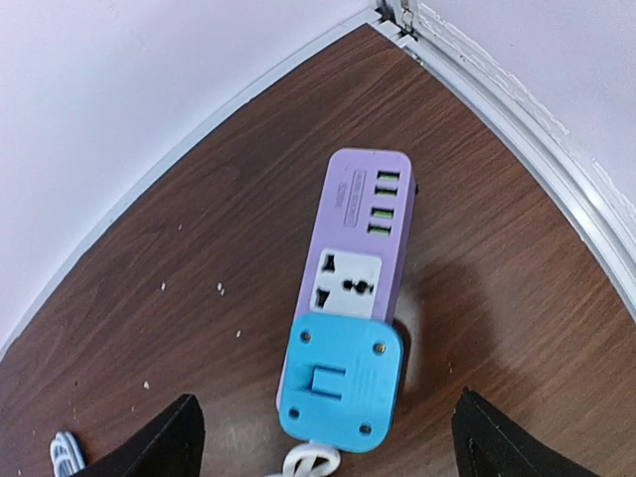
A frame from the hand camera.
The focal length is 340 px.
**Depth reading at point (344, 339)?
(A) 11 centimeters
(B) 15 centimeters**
B

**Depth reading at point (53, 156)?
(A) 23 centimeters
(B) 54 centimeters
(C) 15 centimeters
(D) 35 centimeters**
A

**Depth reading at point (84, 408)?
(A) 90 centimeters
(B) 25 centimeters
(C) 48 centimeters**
B

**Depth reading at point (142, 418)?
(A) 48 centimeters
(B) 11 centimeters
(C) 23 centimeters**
C

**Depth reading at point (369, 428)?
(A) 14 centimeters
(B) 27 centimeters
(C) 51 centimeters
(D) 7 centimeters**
A

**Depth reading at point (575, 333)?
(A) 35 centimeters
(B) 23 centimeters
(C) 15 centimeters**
C

